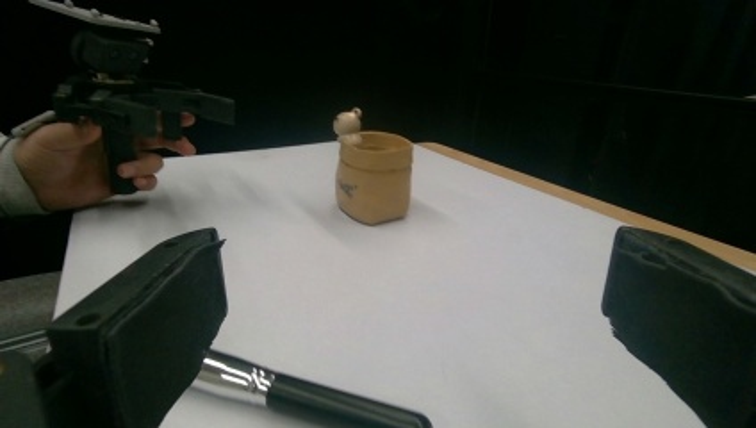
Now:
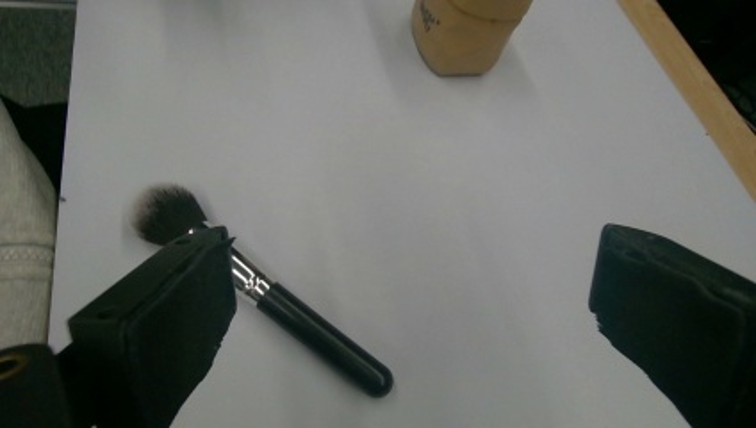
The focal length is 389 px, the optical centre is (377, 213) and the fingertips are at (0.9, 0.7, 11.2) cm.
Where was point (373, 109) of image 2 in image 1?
[328, 254]
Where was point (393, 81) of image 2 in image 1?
[337, 236]
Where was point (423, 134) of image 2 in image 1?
[376, 258]
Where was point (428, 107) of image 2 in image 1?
[372, 243]
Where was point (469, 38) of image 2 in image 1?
[381, 187]
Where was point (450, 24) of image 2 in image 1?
[363, 183]
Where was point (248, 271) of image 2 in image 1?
[249, 368]
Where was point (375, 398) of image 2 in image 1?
out of view
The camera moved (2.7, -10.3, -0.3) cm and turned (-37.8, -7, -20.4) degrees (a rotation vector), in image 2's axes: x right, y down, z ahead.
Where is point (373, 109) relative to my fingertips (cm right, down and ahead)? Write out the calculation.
In image 1: (328, 254)
Lens distortion: small
Corrected for the turn = (328, 254) rotated by (37.8, 7, 20.4) degrees = (411, -37)
Parallax in y = -37 − 109 = -146 px
Pixels from centre = -37 − 213 = -250 px
Depth = (focal length × move down − pixels from centre × move ahead) / parallax = (389 × (-10.3) − (-250) × (-0.3)) / (-146) = (-4006.7 − 75) / (-146) = -4081.7 / (-146) = 28.0 cm
Right of the camera = (x − centre x) × depth / focal length = (373 − 377) × 28.0 / 389 = -0.3 cm
Down from the camera = (y − centre y) × depth / focal length = (109 − 213) × 28.0 / 389 = -7.5 cm
Offset = (right, down, depth) − fingertips = (-0.3, -7.5, 28.0) − (0.9, 0.7, 11.2) = (-1.2, -8.2, 16.8) cm
Between the fingers? no
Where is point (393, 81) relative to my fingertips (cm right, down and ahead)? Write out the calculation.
In image 1: (337, 236)
Lens distortion: small
Corrected for the turn = (337, 236) rotated by (37.8, 7, 20.4) degrees = (429, -57)
Parallax in y = -57 − 81 = -138 px
Pixels from centre = -57 − 213 = -270 px
Depth = (focal length × move down − pixels from centre × move ahead) / parallax = (389 × (-10.3) − (-270) × (-0.3)) / (-138) = (-4006.7 − 81) / (-138) = -4087.7 / (-138) = 29.6 cm
Right of the camera = (x − centre x) × depth / focal length = (393 − 377) × 29.6 / 389 = 1.2 cm
Down from the camera = (y − centre y) × depth / focal length = (81 − 213) × 29.6 / 389 = -10.0 cm
Offset = (right, down, depth) − fingertips = (1.2, -10.0, 29.6) − (0.9, 0.7, 11.2) = (0.3, -10.7, 18.4) cm
Between the fingers? no
